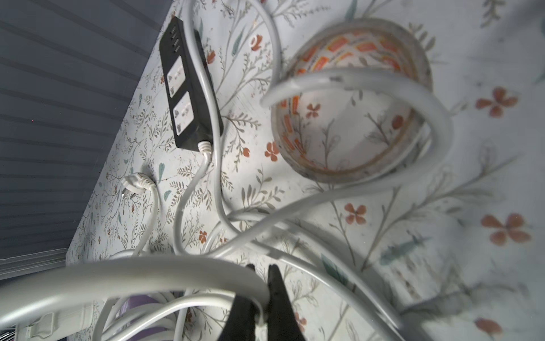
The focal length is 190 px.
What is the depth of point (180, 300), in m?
0.156
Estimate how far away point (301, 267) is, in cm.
13.5
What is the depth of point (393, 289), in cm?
10.9
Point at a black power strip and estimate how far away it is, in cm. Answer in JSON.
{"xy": [190, 115], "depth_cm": 19.8}
